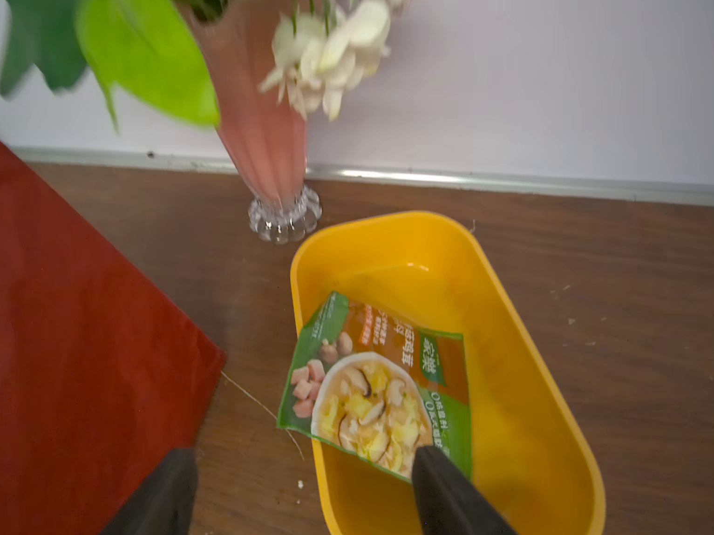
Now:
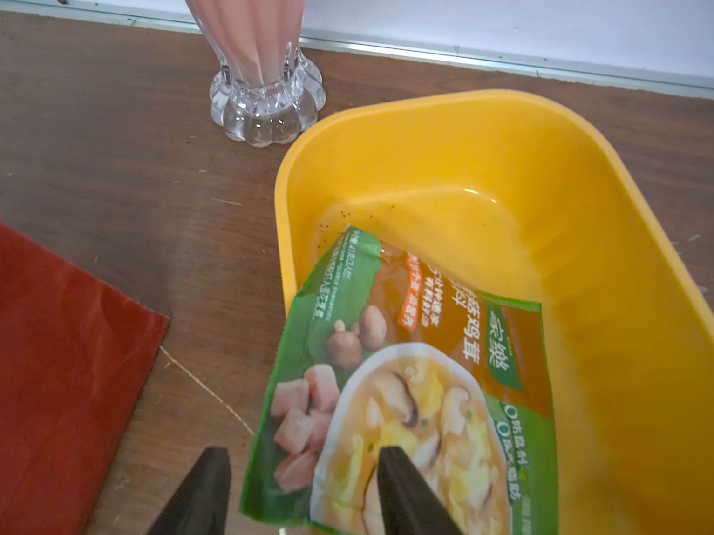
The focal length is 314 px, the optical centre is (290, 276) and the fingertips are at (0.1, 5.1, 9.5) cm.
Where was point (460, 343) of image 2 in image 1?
[400, 355]
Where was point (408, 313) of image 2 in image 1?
[364, 336]
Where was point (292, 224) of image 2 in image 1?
[300, 291]
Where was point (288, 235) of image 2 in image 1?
[298, 298]
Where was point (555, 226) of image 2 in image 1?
[461, 286]
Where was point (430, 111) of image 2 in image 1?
[377, 225]
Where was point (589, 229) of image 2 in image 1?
[473, 288]
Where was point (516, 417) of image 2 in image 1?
[439, 400]
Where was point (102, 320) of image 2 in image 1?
[197, 348]
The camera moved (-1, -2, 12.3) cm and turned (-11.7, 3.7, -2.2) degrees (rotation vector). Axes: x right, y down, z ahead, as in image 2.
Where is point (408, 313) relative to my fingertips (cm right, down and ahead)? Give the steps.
In image 1: (364, 336)
Lens distortion: small
With the camera's turn undone = (364, 336) rotated by (11.7, -3.7, 2.2) degrees = (341, 273)
Shift in x = 341 - 408 = -67 px
Pixels from centre = 341 - 290 = 51 px
Depth = (focal length × move right - pixels from centre × move ahead) / shift = (314 × (-1) - 51 × 12.3) / (-67) = (-314 - 627.3) / (-67) = -941.3 / (-67) = 14.0 cm
Right of the camera ≈ 5.2 cm
Down from the camera ≈ 1.5 cm
Offset = (right, down, depth) - fingertips = (5.2, 1.5, 14.0) - (0.1, 5.1, 9.5) = (5.1, -3.6, 4.5) cm
Between the fingers? no
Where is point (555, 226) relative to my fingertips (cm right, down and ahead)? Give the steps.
In image 1: (461, 286)
Lens distortion: small
With the camera's turn undone = (461, 286) rotated by (11.7, -3.7, 2.2) degrees = (438, 228)
Shift in x = 438 - 555 = -117 px
Pixels from centre = 438 - 290 = 148 px
Depth = (focal length × move right - pixels from centre × move ahead) / shift = (314 × (-1) - 148 × 12.3) / (-117) = (-314 - 1820.4) / (-117) = -2134.4 / (-117) = 18.2 cm
Right of the camera ≈ 15.4 cm
Down from the camera ≈ -2.7 cm
Offset = (right, down, depth) - fingertips = (15.4, -2.7, 18.2) - (0.1, 5.1, 9.5) = (15.3, -7.8, 8.7) cm
Between the fingers? no
